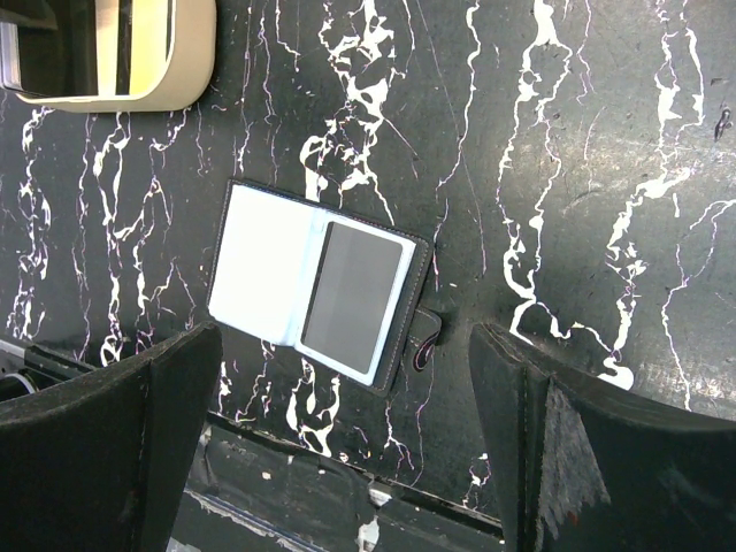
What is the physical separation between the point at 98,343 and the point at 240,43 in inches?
11.42

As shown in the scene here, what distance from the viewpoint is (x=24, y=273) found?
44.9 centimetres

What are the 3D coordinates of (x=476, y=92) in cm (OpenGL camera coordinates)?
(6.0, 10.4, -24.9)

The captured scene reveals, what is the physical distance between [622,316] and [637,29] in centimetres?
14.0

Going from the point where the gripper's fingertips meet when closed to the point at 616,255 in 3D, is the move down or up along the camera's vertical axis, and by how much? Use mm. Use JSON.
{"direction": "up", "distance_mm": 29}

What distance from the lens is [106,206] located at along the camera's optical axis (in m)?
0.39

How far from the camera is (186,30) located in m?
0.30

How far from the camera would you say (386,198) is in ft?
0.91

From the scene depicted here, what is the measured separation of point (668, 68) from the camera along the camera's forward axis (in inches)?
8.30

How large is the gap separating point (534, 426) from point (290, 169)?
0.821 feet

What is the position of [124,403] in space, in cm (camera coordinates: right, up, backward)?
(-4.7, -2.4, -8.7)

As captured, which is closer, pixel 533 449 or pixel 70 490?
pixel 70 490

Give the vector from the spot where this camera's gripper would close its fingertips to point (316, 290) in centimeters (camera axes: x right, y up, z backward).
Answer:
(-2.6, 1.0, -14.5)

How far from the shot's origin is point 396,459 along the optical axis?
0.956ft

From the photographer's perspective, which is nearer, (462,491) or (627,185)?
(627,185)

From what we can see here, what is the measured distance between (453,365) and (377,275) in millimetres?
70

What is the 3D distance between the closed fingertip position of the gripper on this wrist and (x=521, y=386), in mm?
64

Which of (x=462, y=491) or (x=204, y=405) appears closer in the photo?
(x=204, y=405)

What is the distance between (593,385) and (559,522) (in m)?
0.03

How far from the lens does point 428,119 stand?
0.26 meters

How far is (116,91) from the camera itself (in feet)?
1.18

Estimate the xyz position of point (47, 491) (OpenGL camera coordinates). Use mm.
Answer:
(-47, -31, -65)

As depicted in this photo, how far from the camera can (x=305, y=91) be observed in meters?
0.29

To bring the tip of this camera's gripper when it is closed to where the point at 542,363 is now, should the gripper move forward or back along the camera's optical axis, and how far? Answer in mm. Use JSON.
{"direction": "back", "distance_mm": 47}

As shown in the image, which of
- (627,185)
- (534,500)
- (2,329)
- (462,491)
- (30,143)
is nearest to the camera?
(534,500)

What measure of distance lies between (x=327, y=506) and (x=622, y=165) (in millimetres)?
285

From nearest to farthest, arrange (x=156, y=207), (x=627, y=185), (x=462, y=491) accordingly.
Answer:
(x=627, y=185) < (x=462, y=491) < (x=156, y=207)
